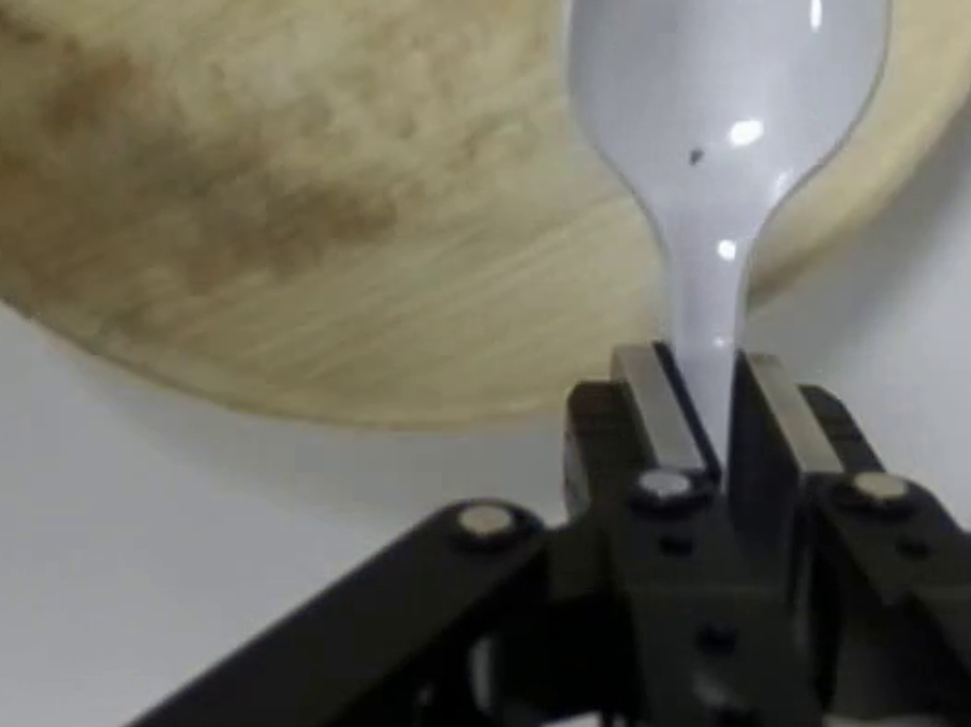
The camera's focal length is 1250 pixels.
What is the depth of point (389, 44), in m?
0.262
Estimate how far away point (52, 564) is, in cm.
31.2
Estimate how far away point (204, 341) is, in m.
0.248
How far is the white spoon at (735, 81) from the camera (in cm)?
16.5
